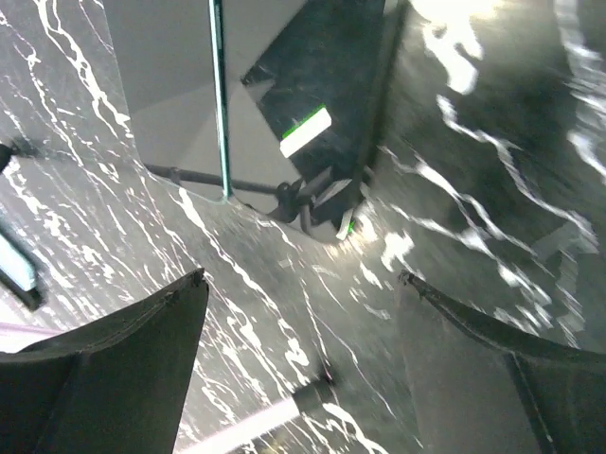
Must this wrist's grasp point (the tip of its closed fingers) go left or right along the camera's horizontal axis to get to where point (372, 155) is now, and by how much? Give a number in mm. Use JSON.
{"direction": "right", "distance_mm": 30}

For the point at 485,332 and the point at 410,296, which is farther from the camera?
the point at 410,296

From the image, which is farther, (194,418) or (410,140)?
(194,418)

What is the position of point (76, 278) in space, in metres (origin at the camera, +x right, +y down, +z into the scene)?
(-0.262, 0.055, 0.423)

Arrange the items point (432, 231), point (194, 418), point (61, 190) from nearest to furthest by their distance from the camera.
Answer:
1. point (432, 231)
2. point (61, 190)
3. point (194, 418)

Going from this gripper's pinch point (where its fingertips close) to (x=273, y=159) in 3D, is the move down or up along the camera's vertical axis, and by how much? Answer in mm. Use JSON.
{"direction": "up", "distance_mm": 54}

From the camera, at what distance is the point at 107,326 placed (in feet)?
0.29

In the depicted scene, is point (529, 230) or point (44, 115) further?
point (44, 115)

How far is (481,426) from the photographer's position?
7.6 centimetres

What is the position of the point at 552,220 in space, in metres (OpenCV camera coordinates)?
(0.090, -0.004, 0.133)

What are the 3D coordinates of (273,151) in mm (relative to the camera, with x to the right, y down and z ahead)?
(-14, -37, 175)

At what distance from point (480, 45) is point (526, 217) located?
63 mm

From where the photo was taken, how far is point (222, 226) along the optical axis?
233 mm

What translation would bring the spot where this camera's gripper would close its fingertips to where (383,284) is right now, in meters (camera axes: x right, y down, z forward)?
(0.042, 0.007, 0.040)

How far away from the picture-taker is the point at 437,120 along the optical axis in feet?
0.44

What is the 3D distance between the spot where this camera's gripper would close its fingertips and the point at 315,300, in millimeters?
78

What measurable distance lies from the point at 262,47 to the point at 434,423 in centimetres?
14.6

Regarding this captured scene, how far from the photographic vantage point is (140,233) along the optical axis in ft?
0.96

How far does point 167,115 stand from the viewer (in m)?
0.20

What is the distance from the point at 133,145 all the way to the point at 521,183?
0.720 feet

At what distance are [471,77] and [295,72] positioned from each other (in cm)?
6.5

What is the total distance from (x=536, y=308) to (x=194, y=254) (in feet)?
0.69

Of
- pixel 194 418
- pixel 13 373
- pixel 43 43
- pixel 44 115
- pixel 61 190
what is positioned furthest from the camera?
pixel 194 418

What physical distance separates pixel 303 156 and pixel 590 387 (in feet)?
0.45

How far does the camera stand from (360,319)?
0.695ft

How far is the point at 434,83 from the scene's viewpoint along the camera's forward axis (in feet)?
0.42

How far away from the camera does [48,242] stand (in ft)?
1.34
